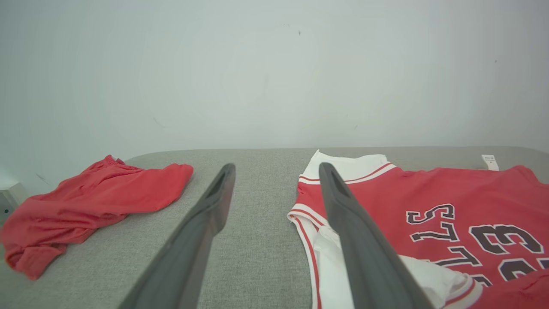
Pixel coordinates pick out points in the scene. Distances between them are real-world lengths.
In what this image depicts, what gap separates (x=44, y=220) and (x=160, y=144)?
0.418 m

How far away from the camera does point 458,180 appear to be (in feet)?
1.047

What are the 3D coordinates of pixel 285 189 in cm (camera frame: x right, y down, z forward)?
(1.8, 3.9, 31.7)

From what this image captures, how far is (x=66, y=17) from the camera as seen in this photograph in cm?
47.5

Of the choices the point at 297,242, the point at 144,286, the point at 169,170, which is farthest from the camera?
the point at 169,170

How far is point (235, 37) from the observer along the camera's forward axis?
0.508 metres

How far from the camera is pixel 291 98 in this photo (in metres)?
0.577

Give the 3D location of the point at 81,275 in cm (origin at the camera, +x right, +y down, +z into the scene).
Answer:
(-20.5, 11.9, 20.9)

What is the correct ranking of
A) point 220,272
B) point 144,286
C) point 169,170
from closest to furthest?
1. point 144,286
2. point 220,272
3. point 169,170

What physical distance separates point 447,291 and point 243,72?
56.2cm

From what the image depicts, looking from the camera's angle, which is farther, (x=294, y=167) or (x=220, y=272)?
(x=294, y=167)

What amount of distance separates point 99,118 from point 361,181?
2.344ft

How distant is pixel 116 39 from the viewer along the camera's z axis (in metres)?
0.501

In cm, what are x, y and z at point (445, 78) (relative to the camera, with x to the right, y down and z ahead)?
(48.0, -23.9, 56.1)

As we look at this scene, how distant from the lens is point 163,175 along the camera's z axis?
31.3cm

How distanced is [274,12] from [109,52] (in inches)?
17.01

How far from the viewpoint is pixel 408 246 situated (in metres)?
0.227

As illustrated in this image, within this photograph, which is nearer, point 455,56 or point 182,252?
point 182,252

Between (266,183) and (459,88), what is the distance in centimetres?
64.4

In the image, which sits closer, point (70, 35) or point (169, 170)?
point (169, 170)

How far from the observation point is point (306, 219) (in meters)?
0.258

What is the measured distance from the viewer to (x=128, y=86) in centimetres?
55.2

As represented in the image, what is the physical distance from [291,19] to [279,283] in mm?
552
